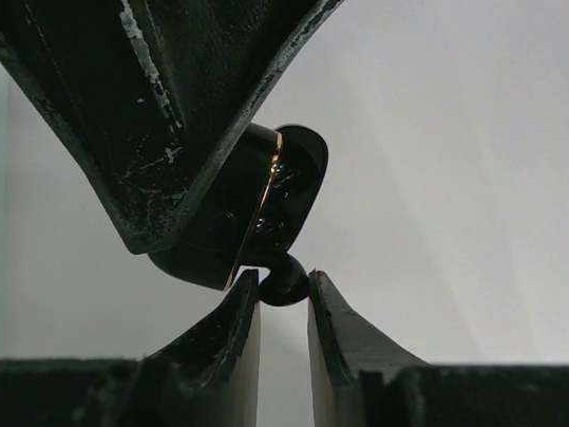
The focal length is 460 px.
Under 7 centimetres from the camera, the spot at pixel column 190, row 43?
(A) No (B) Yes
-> A
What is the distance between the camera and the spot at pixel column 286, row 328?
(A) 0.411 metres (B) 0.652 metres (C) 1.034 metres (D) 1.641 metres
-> B
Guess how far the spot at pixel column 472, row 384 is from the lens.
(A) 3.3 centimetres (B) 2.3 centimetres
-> A
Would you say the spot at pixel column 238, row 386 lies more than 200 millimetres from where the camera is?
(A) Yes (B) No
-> B
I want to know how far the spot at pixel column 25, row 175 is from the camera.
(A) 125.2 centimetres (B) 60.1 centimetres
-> B
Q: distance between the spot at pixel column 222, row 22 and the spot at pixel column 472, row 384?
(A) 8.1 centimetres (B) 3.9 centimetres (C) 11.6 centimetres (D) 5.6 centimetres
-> A
